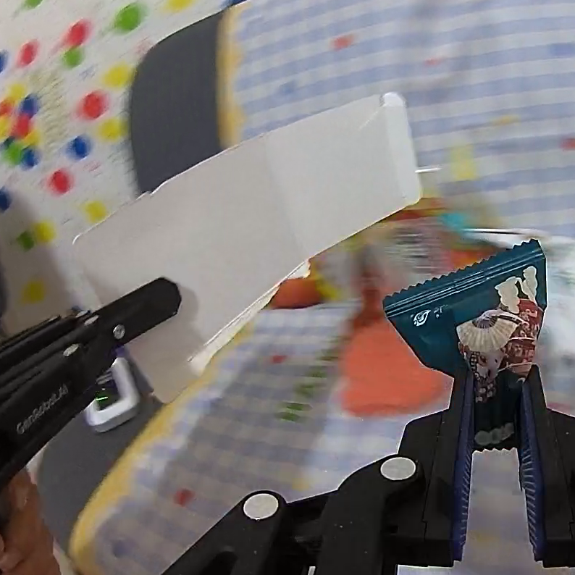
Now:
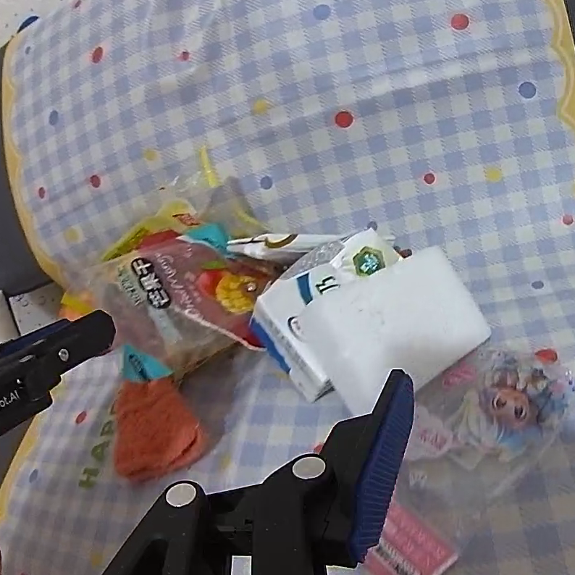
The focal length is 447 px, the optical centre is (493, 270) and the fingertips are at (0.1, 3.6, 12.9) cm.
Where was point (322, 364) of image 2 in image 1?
out of view
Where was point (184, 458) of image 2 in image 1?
[426, 403]
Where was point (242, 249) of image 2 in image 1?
[484, 237]
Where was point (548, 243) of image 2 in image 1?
out of view
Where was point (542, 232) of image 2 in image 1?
out of view
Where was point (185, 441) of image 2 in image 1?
[428, 389]
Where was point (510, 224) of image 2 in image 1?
out of view
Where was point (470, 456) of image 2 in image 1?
out of view
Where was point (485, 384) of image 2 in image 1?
out of view
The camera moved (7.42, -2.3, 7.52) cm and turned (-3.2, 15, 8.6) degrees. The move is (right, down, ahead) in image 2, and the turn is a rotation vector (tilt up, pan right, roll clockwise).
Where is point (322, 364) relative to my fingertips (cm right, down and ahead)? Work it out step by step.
Same point in image 1: out of view, so can't triangulate
Estimated depth ≈ 22.6 cm
Right of the camera ≈ -9.3 cm
Down from the camera ≈ 5.1 cm
From the fingertips = (right, down, depth) - fingertips = (-9.3, 5.1, 22.6) - (0.1, 3.6, 12.9) = (-9.4, 1.5, 9.7) cm
Between the fingers? no
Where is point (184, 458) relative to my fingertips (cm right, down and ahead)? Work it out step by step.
Same point in image 1: (426, 403)
Lens distortion: too large to triangulate
Estimated depth ≈ 20.0 cm
Right of the camera ≈ -18.3 cm
Down from the camera ≈ 11.1 cm
From the fingertips = (right, down, depth) - fingertips = (-18.3, 11.1, 20.0) - (0.1, 3.6, 12.9) = (-18.4, 7.5, 7.1) cm
Between the fingers? no
